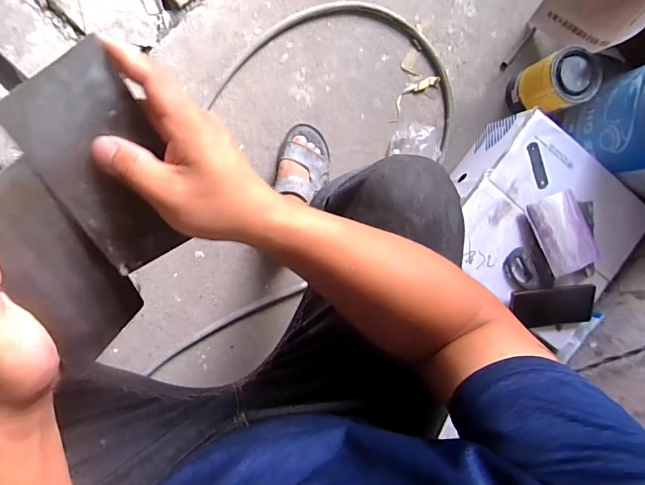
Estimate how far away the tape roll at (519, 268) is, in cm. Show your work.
Edges: (514, 248), (538, 288)
True size ≈ 8.4 cm
Size in pixels = √((538 − 514)² + (288 − 248)²) = 47 px
Focal length ≈ 410 px
Depth = focal length × true size / size in pixels = 410 × 8.4 / 47 = 73.3 cm
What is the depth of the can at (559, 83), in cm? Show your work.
Edges: (505, 97), (601, 66)
True size ≈ 21.3 cm
Size in pixels = √((601 − 505)² + (97 − 66)²) = 101 px
Depth = focal length × true size / size in pixels = 410 × 21.3 / 101 = 86.5 cm
